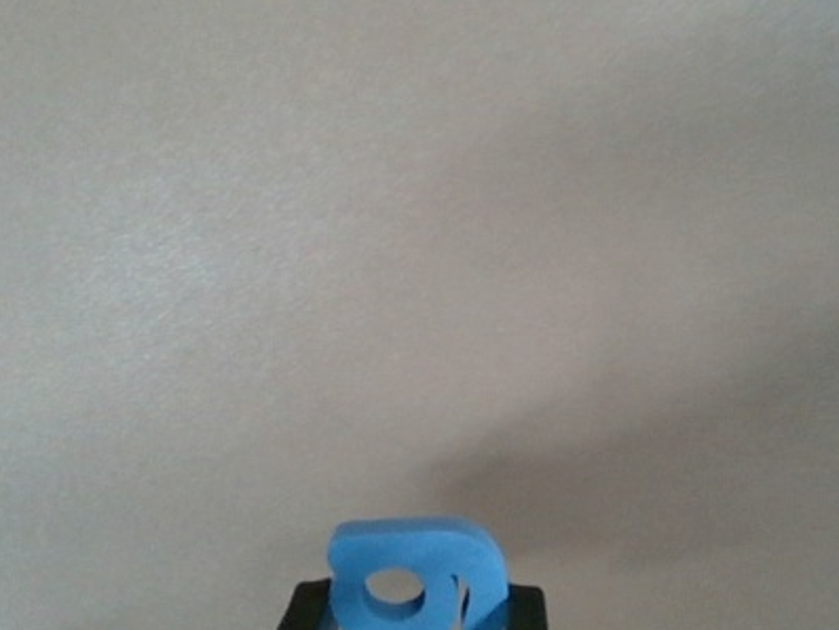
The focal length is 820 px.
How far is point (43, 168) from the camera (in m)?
0.186
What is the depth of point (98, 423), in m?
0.197
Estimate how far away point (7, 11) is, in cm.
18.0
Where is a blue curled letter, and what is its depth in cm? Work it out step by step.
Position in the image: (446, 552)
Edges: (331, 588), (509, 582)
Apparent span = sqrt((509 - 331)^2 + (588 - 582)^2) = 178 px
Physical span: about 3.2 cm
Depth = focal length * physical span / apparent span = 820 * 3.2 / 178 = 14.7 cm
